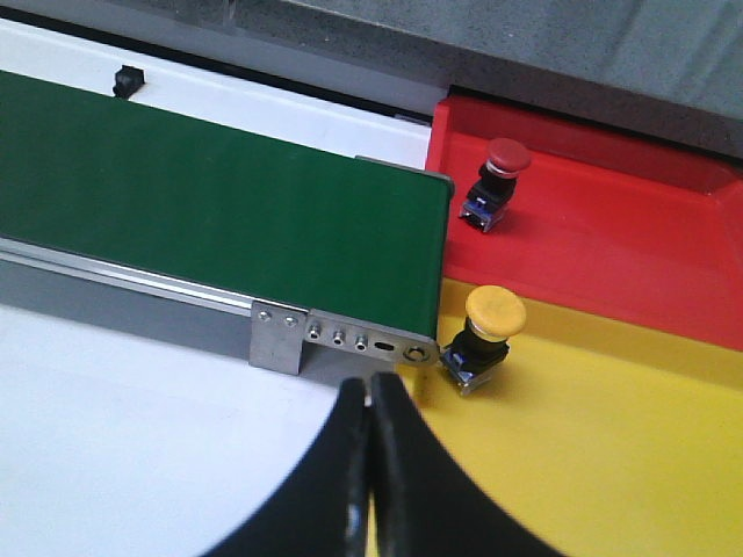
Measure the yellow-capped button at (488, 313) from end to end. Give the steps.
Physical span ≈ 3.6 cm
Endpoints: (467, 313), (525, 313)
Span in the image = 525 - 467 = 58 px
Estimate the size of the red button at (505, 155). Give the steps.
Physical span ≈ 3.4 cm
Endpoints: (489, 155), (529, 155)
Span in the image = 529 - 489 = 40 px
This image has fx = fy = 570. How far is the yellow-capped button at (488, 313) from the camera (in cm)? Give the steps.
Depth = focal length × physical span / span in the image = 570 × 3.6 / 58 = 35.4 cm
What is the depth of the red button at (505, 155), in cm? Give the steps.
Depth = focal length × physical span / span in the image = 570 × 3.4 / 40 = 48.5 cm
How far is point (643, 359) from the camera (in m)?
0.43
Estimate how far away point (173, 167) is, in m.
0.39
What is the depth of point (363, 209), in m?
0.40
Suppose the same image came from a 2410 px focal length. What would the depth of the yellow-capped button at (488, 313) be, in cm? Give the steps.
Depth = focal length × physical span / span in the image = 2410 × 3.6 / 58 = 149.6 cm
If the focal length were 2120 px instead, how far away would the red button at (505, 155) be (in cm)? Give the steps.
Depth = focal length × physical span / span in the image = 2120 × 3.4 / 40 = 180.2 cm
